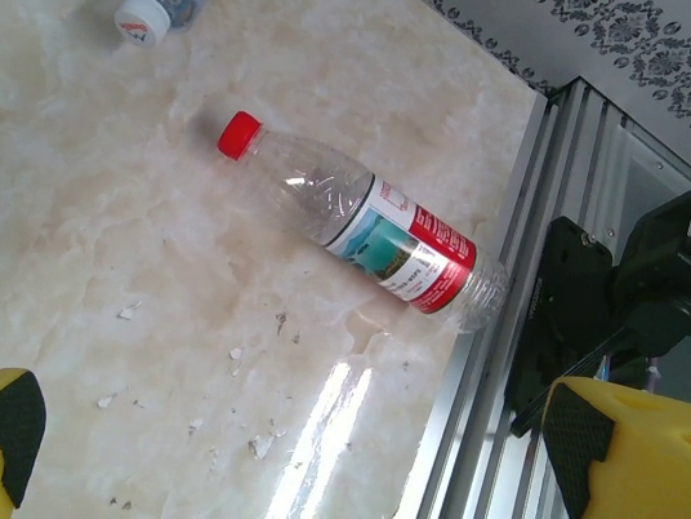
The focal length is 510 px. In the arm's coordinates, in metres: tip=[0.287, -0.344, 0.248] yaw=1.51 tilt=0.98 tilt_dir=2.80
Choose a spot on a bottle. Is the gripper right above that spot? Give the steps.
Bottle: at (321, 193)
Where the gripper would land: (134, 442)
Error right in the picture ≈ 0.096 m
Error up in the picture ≈ 0.155 m
Picture right, in the arm's axes = (cos(yaw), sin(yaw)) = (cos(1.51), sin(1.51)) = (0.061, 0.998)
Picture up, in the arm's axes = (-sin(yaw), cos(yaw)) = (-0.998, 0.061)
Move = error right × picture right + error up × picture up = 0.096 × (0.061, 0.998) + 0.155 × (-0.998, 0.061) = (-0.149, 0.105) m
Target = tip + move = (0.287, -0.344) + (-0.149, 0.105) = (0.138, -0.239) m
Distance to move = √((-0.149)² + 0.105²) = 0.182 m
Lined up (within 0.02 m)? 0.182 ≥ 0.02, so no
